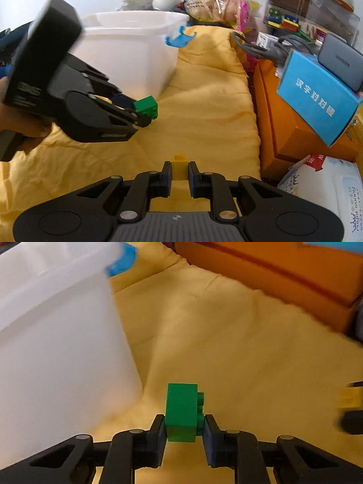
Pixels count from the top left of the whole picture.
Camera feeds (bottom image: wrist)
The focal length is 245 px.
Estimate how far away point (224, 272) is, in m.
0.34
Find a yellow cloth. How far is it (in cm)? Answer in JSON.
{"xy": [250, 346], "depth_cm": 23.4}
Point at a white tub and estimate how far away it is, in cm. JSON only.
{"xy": [20, 329], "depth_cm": 10.9}
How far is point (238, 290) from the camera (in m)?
0.29
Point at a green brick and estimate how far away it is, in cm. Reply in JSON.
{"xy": [183, 412], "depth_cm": 14.4}
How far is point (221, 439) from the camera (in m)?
0.11
